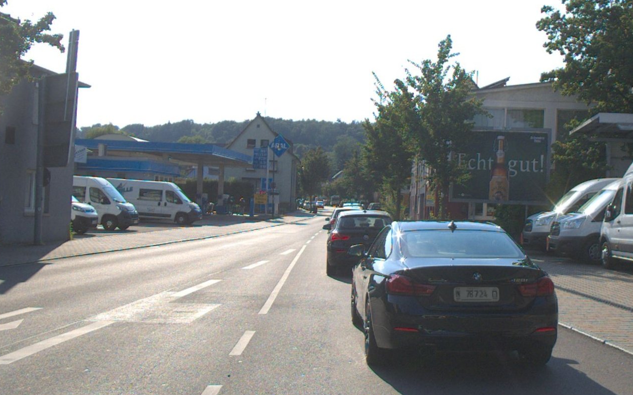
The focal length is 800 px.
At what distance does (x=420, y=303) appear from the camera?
677cm

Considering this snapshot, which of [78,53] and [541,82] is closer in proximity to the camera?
[78,53]

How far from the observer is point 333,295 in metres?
14.0

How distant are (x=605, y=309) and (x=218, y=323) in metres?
5.74

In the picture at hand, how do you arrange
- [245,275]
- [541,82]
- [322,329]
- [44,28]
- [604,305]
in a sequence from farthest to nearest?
[541,82] → [44,28] → [245,275] → [604,305] → [322,329]

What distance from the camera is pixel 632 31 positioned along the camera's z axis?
97.8 ft

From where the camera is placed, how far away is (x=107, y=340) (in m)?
9.37

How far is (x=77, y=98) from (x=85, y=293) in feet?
56.8

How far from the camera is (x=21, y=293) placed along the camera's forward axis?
1436 cm

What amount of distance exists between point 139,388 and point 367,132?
4068 centimetres

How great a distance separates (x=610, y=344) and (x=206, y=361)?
453 centimetres

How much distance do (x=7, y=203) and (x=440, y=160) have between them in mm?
15432

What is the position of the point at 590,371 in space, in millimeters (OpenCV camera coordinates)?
(2605, 1578, 7527)

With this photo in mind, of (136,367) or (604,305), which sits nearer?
(136,367)

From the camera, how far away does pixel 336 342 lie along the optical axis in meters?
9.31

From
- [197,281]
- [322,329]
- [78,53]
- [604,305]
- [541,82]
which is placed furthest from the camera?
[541,82]

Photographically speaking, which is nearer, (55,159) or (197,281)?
(197,281)

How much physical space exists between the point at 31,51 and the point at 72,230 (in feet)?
41.8

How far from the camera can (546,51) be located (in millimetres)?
33158

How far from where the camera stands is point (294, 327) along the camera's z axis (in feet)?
33.9

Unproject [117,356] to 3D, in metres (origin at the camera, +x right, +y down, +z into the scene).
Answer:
(-2.06, 1.58, 8.44)

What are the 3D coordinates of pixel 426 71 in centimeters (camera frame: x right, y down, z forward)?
(409, -448, 2989)

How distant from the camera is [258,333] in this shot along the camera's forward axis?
9.94 m
